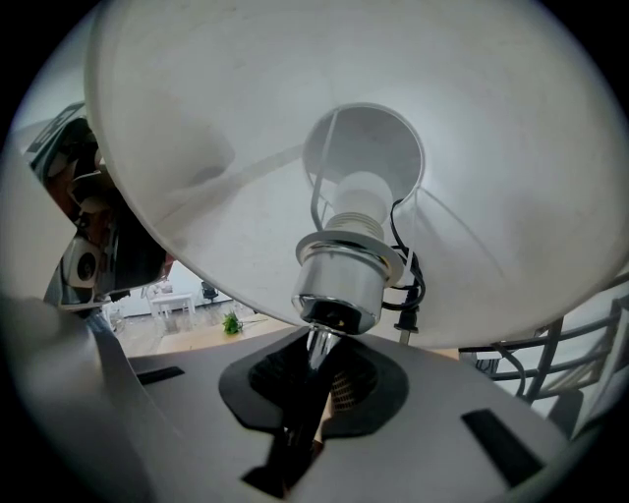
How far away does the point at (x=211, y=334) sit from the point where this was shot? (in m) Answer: 0.73 m
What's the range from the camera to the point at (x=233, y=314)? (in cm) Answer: 83 cm
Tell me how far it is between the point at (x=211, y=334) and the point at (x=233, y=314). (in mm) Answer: 183 mm
